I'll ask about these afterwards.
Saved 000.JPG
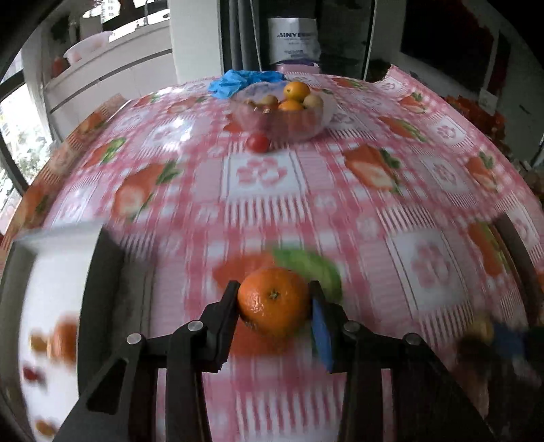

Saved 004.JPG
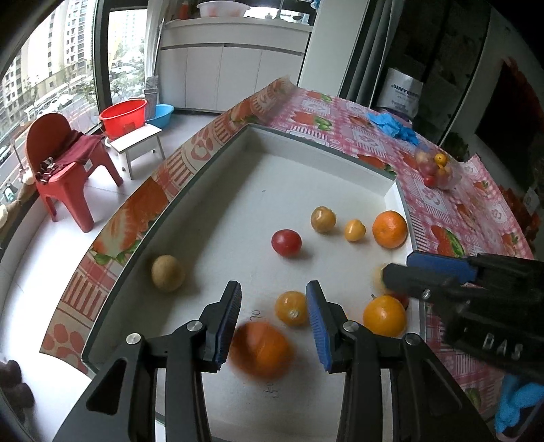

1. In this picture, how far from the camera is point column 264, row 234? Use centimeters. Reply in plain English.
It's 18.1cm away.
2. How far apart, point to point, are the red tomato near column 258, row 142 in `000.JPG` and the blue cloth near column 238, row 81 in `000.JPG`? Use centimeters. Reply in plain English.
Estimated: 24.3cm.
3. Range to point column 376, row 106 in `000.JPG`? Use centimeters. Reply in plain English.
The depth is 32.9cm.
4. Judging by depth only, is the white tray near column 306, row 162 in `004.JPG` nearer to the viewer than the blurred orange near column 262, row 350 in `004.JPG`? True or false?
false
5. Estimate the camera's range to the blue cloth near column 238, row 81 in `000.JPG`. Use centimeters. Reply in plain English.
Its depth is about 32.5cm.
